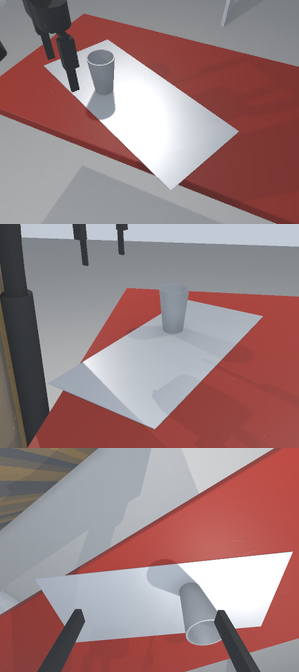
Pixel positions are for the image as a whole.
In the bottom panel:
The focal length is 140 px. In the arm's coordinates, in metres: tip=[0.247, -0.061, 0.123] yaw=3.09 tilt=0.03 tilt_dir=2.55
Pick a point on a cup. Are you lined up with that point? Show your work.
Cup: pixel (198, 613)
Going straight down, the gripper lands at: (147, 539)
Gap right in the picture ≈ 0.081 m
Gap up in the picture ≈ -0.094 m
Picture right, in the arm's axes = (cos(yaw), sin(yaw)) = (cos(3.09), sin(3.09)) = (-0.999, 0.052)
Picture up, in the arm's axes = (-sin(yaw), cos(yaw)) = (-0.052, -0.999)
Move = gap right × picture right + gap up × picture up = 0.081 × (-0.999, 0.052) + (-0.094) × (-0.052, -0.999) = (-0.076, 0.098) m
Goal = tip + move = (0.247, -0.061) + (-0.076, 0.098) = (0.171, 0.037) m
Distance to move = √((-0.076)² + 0.098²) = 0.124 m
Lined up (within 0.02 m)? 0.124 ≥ 0.02, so no
